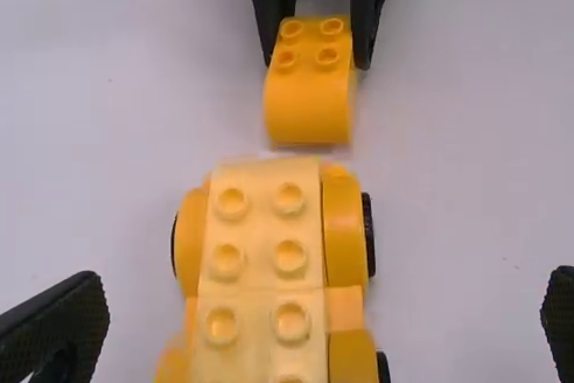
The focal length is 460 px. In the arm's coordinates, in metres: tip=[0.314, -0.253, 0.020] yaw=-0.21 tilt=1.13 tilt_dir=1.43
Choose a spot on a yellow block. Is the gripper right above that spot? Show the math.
Yellow block: pixel (309, 84)
Going straight down, the gripper lands at: (340, 328)
Offset right in the image ≈ -0.009 m
Offset up in the image ≈ 0.086 m
Image right, in the arm's axes = (cos(yaw), sin(yaw)) = (cos(-0.21), sin(-0.21)) = (0.978, -0.208)
Image up, in the arm's axes = (-sin(yaw), cos(yaw)) = (0.208, 0.978)
Move = offset right * image right + offset up * image up = -0.009 * (0.978, -0.208) + 0.086 * (0.208, 0.978) = (0.009, 0.086) m
Goal = tip + move = (0.314, -0.253) + (0.009, 0.086) = (0.323, -0.167) m
Distance to move = sqrt(0.009^2 + 0.086^2) = 0.086 m
Lined up (within 0.02 m)? 0.086 >= 0.02, so no
